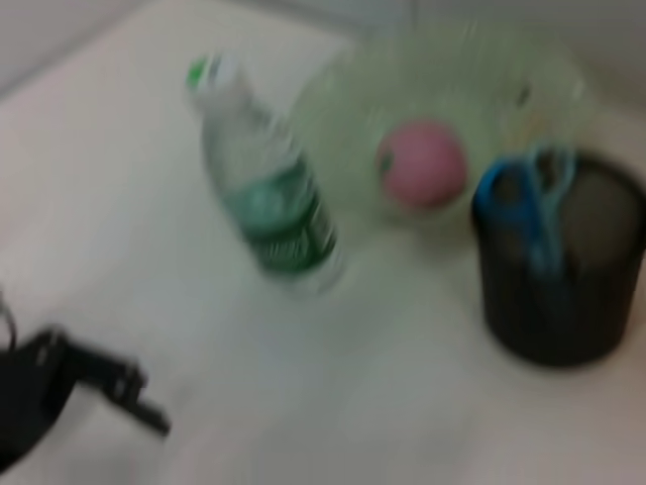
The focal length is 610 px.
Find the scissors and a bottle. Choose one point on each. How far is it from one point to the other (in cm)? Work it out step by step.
Scissors: at (543, 174), depth ≈ 32.2 cm
Bottle: at (256, 166), depth ≈ 33.2 cm
Offset across the image ≈ 15.2 cm
Depth offset = 33.2 - 32.2 = 1.0 cm
Straight-line distance = sqrt(offset across the image^2 + depth offset^2) = sqrt(15.2^2 + 1.0^2) = 15.2 cm
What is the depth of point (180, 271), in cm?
46.8
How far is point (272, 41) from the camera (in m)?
0.642
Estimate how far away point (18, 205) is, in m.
0.569
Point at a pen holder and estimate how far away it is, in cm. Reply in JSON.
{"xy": [563, 320], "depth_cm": 30.1}
